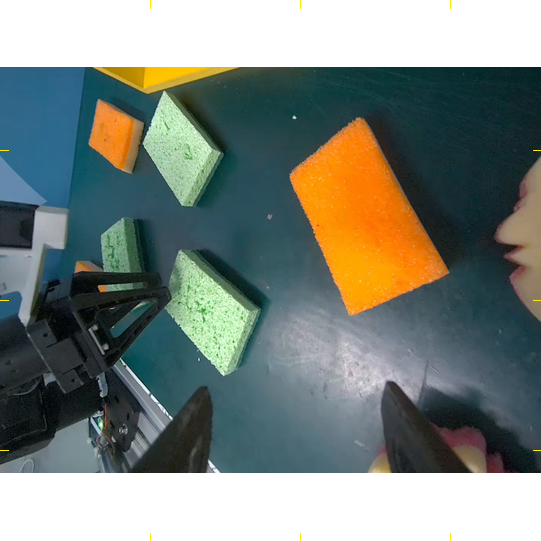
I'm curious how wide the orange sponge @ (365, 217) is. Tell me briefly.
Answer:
I'd estimate 0.066 m.
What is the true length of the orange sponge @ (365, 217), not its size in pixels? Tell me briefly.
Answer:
That's around 0.114 m.
